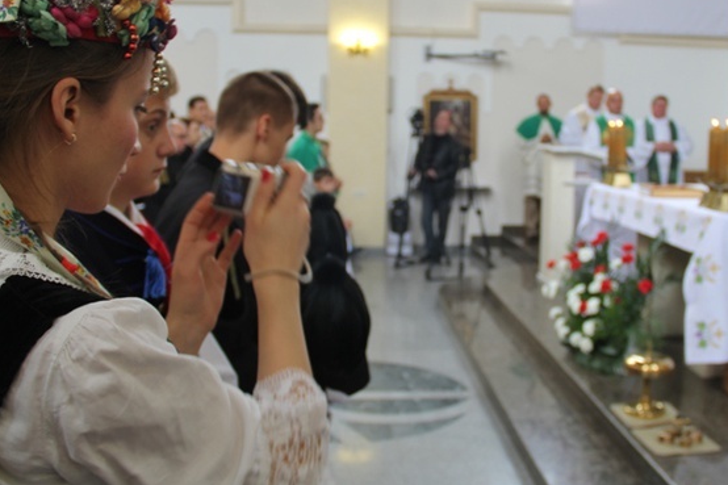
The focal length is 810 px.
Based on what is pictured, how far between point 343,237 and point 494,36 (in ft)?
28.4

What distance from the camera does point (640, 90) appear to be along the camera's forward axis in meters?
10.7

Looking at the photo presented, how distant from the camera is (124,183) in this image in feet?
5.68

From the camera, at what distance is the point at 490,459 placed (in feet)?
12.0

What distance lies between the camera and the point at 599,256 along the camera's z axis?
4464 mm

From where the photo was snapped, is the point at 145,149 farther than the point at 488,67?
No

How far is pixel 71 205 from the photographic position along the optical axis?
935mm

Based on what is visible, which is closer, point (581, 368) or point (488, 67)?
point (581, 368)

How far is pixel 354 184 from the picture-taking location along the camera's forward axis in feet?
34.0

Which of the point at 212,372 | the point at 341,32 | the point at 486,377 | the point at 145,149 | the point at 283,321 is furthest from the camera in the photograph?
the point at 341,32

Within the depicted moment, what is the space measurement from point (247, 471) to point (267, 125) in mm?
1350

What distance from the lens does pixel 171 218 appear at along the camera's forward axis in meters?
2.03

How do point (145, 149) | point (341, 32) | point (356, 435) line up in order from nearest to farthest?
point (145, 149) → point (356, 435) → point (341, 32)

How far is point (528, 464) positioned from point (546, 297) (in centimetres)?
321

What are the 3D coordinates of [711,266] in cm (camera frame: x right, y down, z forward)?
(161, 11, 364)

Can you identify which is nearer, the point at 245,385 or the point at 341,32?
the point at 245,385

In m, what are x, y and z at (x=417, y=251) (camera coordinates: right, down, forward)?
(0.69, 0.12, 10.38)

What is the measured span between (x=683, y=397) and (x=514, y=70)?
295 inches

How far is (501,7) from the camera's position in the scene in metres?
10.5

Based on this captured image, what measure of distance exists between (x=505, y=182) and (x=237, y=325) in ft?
30.6

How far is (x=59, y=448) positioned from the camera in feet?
2.49

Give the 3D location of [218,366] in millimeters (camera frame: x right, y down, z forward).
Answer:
(-277, 236, 1576)

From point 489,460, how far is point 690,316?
45.2 inches
